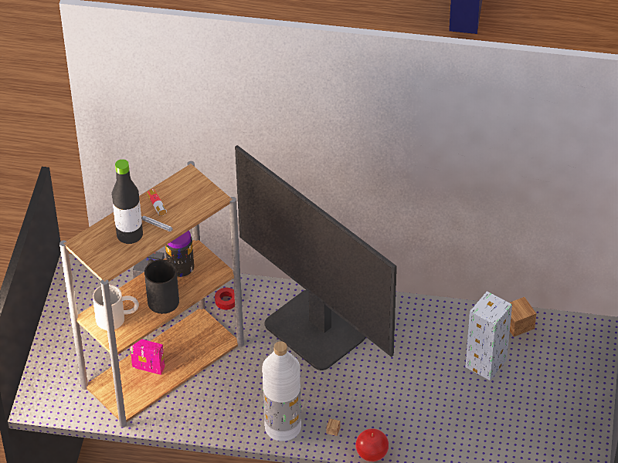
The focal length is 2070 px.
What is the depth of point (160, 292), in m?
4.825
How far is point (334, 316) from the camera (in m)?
5.213
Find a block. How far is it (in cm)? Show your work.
Location: (521, 317)
Edge pixels: (522, 297), (523, 332)
Apparent span = √((523 - 522)² + (332 - 297)²) = 35 px
True span ≈ 8.9 cm
Distance from the camera = focal length × true span / apparent span = 2070 × 8.9 / 35 = 526.4 cm
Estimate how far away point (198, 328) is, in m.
5.193
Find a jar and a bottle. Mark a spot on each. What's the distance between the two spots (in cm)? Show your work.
Jar: pixel (181, 254), depth ≈ 489.1 cm
Bottle: pixel (126, 205), depth ≈ 458.4 cm
Difference in the image plane ≈ 15.1 cm
Depth difference = 489.1 - 458.4 = 30.7 cm
Total distance = √(difference in the image plane² + depth difference²) = √(15.1² + 30.7²) = 34.2 cm
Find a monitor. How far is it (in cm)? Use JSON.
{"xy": [318, 265], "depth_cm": 498.1}
